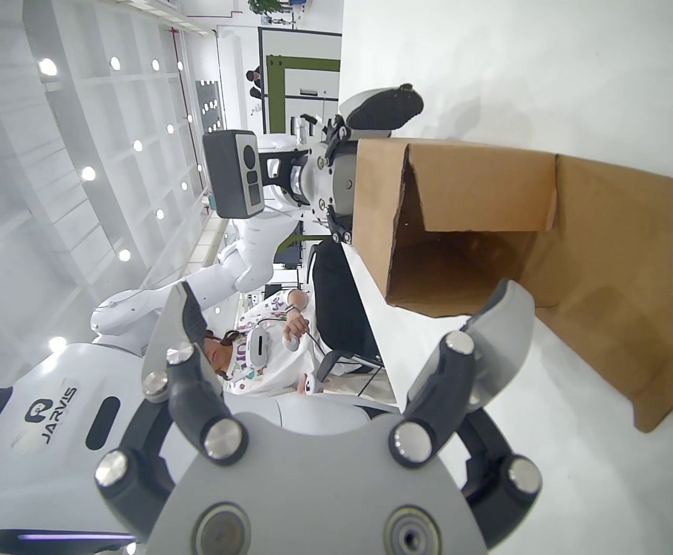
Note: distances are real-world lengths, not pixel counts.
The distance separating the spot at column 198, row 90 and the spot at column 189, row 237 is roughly 378.6 centimeters.
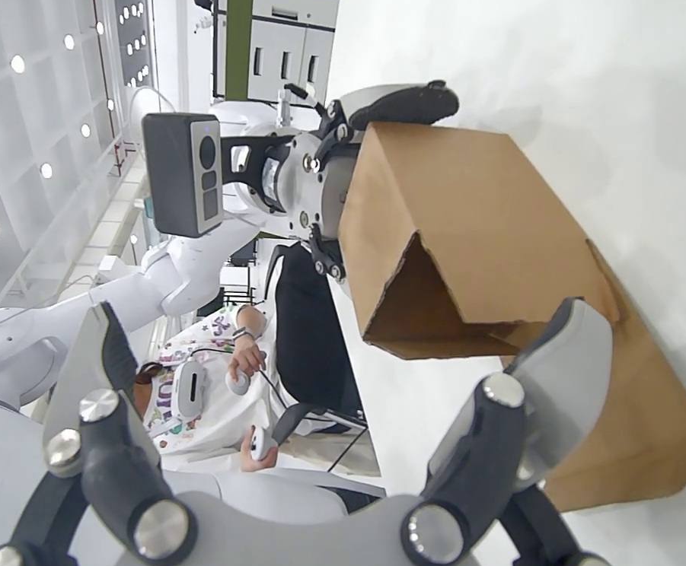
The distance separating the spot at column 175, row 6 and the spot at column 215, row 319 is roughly 673.8 centimeters.
